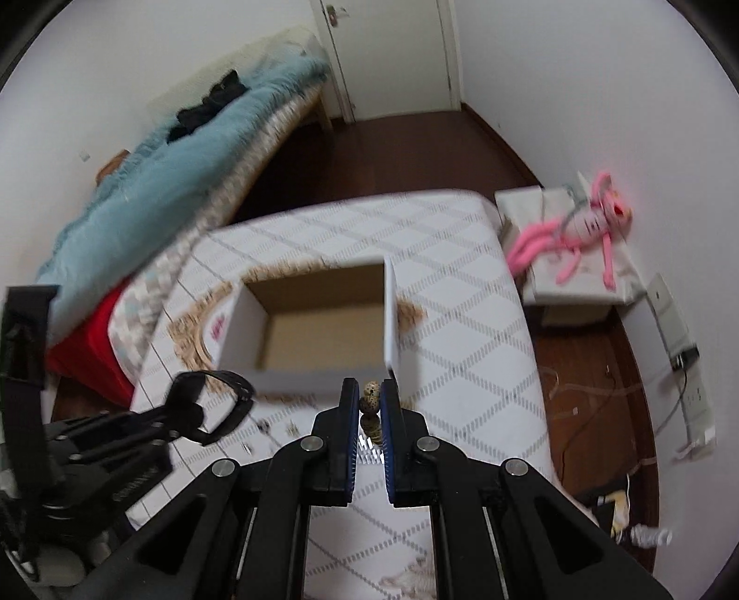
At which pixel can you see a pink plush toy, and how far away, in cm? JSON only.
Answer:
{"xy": [581, 230], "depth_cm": 59.6}

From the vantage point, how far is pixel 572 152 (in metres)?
0.697

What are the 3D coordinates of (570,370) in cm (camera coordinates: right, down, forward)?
(55.0, 18.7, 63.2)

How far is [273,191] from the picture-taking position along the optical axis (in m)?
1.488

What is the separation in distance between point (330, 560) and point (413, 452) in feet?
0.769

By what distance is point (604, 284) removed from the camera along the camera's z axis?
546 millimetres

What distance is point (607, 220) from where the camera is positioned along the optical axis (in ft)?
1.752

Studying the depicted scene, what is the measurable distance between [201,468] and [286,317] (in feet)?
0.739

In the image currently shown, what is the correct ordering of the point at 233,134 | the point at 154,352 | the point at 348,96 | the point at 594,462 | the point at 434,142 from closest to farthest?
1. the point at 154,352
2. the point at 594,462
3. the point at 233,134
4. the point at 434,142
5. the point at 348,96

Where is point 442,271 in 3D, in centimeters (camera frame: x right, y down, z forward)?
(9.3, -3.6, 35.9)

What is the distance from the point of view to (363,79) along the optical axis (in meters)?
1.687

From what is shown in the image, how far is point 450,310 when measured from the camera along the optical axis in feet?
1.064

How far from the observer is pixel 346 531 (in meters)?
0.202

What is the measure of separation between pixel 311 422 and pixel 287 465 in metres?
0.231

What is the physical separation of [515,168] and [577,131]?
648 mm

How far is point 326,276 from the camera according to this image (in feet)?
1.033

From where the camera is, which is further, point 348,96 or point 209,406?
point 348,96

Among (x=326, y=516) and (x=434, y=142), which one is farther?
(x=434, y=142)
